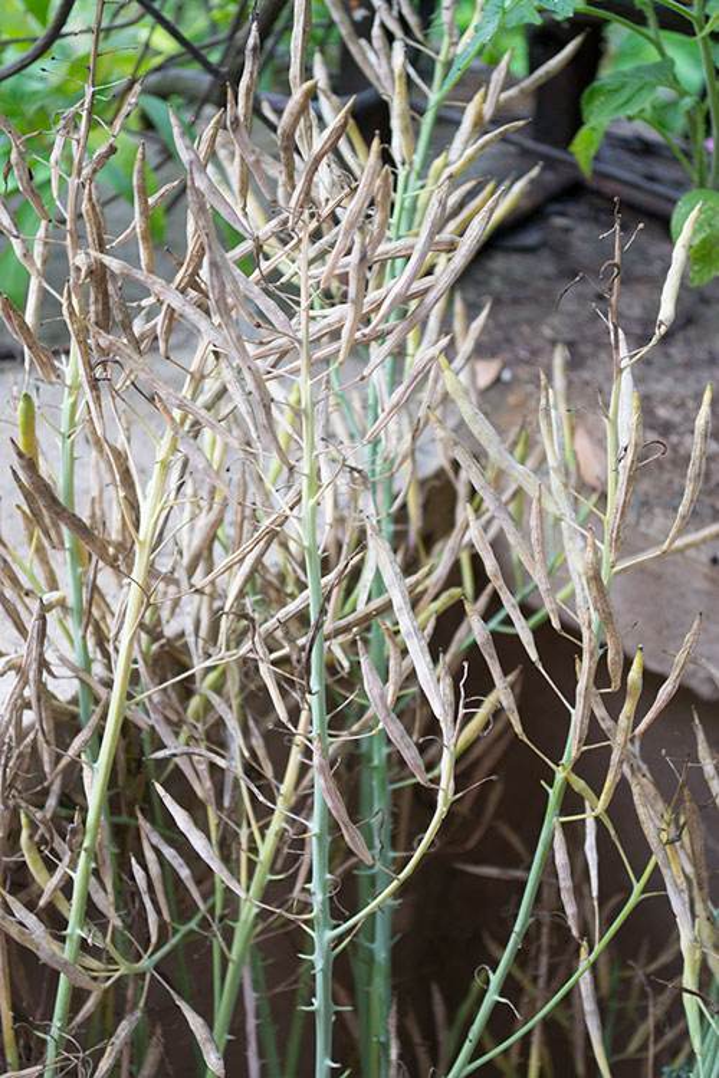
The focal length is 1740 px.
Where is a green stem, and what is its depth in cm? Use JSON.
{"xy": [71, 538], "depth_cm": 64.5}
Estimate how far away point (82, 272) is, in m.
0.551
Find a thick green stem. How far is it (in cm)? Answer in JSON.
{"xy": [256, 890], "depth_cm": 65.9}
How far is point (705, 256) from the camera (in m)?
0.930
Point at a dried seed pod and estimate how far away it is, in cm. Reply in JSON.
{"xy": [626, 479], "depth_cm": 53.6}
